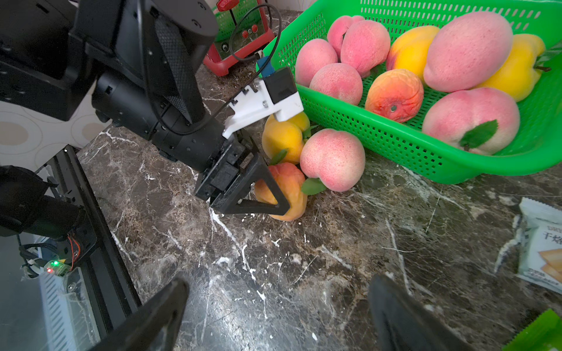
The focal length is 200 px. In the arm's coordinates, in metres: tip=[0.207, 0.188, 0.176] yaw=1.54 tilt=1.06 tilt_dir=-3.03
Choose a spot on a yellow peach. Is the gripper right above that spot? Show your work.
Yellow peach: at (283, 139)
Going straight down, the gripper lands at: (315, 300)
Offset right in the image ≈ -0.023 m
Offset up in the image ≈ 0.179 m
Image right, in the arm's axes = (cos(yaw), sin(yaw)) = (cos(1.54), sin(1.54)) = (0.031, 1.000)
Image up, in the arm's axes = (-sin(yaw), cos(yaw)) = (-1.000, 0.031)
Move = offset right * image right + offset up * image up = -0.023 * (0.031, 1.000) + 0.179 * (-1.000, 0.031) = (-0.180, -0.017) m
New position = tip + move = (0.207, 0.188) + (-0.180, -0.017) = (0.027, 0.171) m
Length of the move = sqrt((-0.180)^2 + (-0.017)^2) = 0.181 m
Lined up (within 0.02 m)? 0.181 >= 0.02, so no
